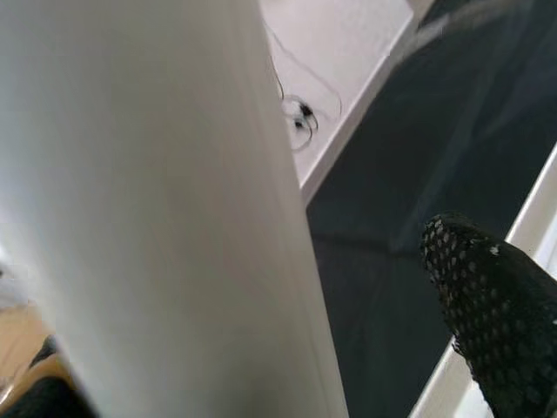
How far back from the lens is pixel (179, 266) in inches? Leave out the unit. 2.2
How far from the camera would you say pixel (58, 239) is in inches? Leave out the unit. 2.1
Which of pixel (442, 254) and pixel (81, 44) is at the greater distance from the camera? pixel (442, 254)
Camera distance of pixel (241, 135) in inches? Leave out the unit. 2.4
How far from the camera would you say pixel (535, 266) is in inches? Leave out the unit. 2.8
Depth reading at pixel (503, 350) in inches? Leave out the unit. 2.5
